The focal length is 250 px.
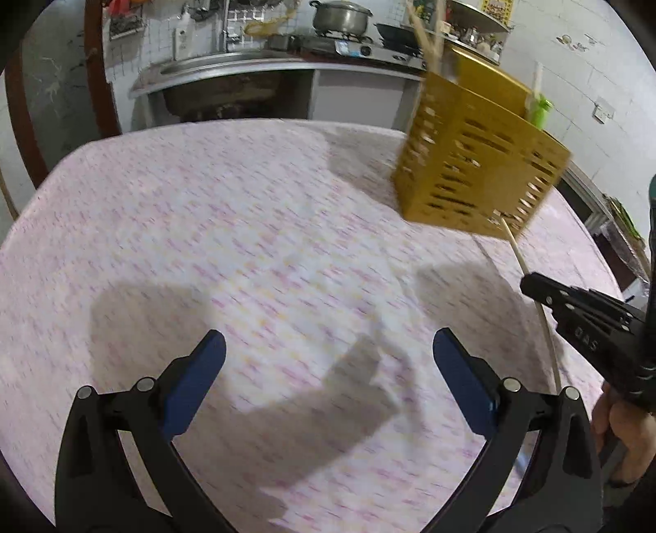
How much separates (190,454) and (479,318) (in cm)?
21.4

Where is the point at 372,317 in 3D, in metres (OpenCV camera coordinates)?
(0.029, 0.036, 0.158)

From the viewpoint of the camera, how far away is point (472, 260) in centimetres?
20.5

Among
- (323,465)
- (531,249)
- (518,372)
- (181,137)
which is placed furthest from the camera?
(181,137)

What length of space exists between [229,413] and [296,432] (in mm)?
37

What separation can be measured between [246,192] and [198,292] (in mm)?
102

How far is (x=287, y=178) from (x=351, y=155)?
9.3 cm

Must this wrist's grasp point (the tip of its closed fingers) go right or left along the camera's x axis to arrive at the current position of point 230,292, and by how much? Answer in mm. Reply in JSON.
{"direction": "left", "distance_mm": 61}

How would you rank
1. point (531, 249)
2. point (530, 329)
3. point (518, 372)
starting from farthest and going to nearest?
point (531, 249) > point (530, 329) > point (518, 372)

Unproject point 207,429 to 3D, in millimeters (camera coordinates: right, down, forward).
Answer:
(-64, 89, 102)

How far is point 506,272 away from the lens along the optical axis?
204 mm

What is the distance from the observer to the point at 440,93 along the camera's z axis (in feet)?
0.496

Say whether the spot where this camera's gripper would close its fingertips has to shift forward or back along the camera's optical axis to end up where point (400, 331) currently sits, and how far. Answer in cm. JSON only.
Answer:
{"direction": "forward", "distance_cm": 2.3}

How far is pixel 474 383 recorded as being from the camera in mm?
70

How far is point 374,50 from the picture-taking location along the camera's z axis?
2.524 feet

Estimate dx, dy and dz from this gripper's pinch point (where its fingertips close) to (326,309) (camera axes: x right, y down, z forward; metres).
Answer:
(0.000, -0.005, 0.026)

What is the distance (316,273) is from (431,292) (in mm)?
86

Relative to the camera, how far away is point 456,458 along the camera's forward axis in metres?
0.104

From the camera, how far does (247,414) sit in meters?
0.112

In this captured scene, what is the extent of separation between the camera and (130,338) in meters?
0.119

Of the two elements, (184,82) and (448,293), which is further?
(184,82)

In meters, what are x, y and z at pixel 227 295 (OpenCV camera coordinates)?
(-0.063, 0.021, 0.151)

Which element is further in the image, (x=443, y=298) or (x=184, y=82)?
(x=184, y=82)

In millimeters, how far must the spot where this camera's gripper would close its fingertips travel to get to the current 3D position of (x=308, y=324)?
22

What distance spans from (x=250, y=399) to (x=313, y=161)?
22.7cm

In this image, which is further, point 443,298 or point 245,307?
point 443,298

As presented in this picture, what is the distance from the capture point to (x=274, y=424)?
111 mm
